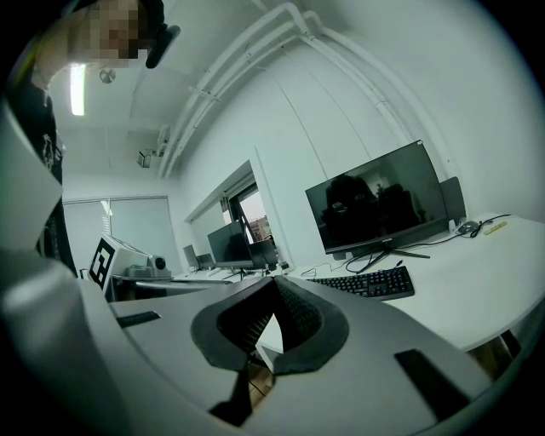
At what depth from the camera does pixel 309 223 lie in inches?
36.61

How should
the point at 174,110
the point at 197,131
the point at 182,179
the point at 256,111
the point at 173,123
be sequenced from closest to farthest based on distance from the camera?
1. the point at 256,111
2. the point at 174,110
3. the point at 173,123
4. the point at 197,131
5. the point at 182,179

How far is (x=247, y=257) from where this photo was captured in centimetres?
93.9

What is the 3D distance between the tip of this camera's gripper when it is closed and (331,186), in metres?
0.613

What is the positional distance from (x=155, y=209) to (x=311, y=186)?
290.4cm

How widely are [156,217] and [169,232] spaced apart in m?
0.419

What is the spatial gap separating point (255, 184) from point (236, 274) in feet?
3.342

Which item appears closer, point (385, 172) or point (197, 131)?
point (385, 172)

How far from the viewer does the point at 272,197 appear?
3.596 ft

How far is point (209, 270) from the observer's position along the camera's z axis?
5.855 ft

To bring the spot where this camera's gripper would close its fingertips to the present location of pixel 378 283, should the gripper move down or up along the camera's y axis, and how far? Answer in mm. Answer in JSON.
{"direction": "down", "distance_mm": 187}

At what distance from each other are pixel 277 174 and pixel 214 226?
1.436 meters

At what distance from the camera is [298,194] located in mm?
961

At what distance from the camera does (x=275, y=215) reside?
1.074 m

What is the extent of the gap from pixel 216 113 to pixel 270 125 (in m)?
1.161

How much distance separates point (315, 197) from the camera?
66.3cm

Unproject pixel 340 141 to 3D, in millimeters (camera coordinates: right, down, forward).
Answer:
(450, -491, 748)

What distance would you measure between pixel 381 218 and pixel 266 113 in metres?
1.261

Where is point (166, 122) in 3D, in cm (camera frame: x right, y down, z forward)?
(-170.8, -148.0, 144.4)

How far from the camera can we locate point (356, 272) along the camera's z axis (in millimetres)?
523

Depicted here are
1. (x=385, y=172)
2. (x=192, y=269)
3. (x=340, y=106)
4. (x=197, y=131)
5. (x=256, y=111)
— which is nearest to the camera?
(x=385, y=172)

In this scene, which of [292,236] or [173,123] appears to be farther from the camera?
[173,123]

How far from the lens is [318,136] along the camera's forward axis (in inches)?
32.45

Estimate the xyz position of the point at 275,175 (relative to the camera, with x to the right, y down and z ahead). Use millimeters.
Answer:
(18, -326, 1060)

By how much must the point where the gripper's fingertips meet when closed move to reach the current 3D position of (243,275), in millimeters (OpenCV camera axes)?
(-256, 494, 977)

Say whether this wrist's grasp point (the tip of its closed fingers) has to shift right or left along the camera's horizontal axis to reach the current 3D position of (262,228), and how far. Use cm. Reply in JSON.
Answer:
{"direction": "left", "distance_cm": 12.8}
